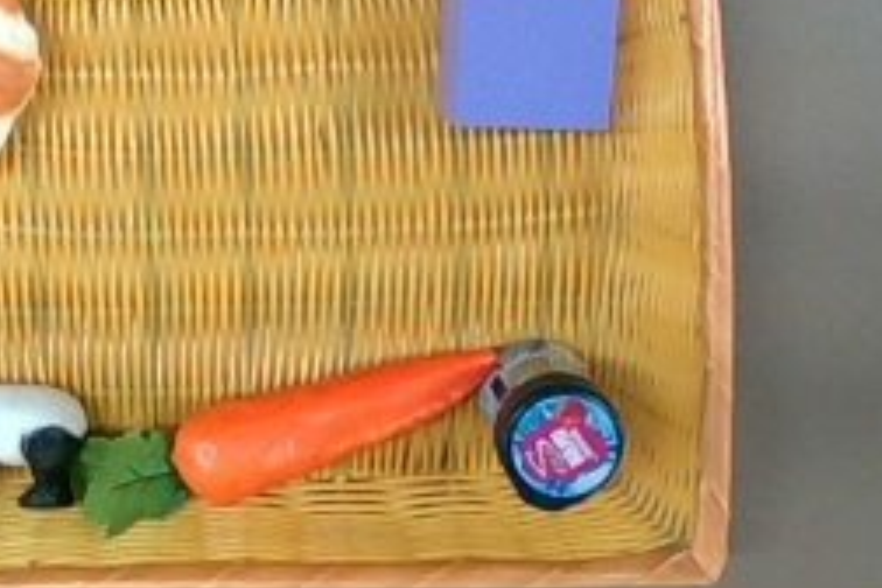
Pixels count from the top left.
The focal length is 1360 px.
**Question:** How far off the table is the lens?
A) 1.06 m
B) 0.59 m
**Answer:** B

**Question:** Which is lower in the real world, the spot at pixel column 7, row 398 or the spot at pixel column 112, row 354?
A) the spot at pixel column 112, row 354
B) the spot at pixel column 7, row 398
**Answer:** A

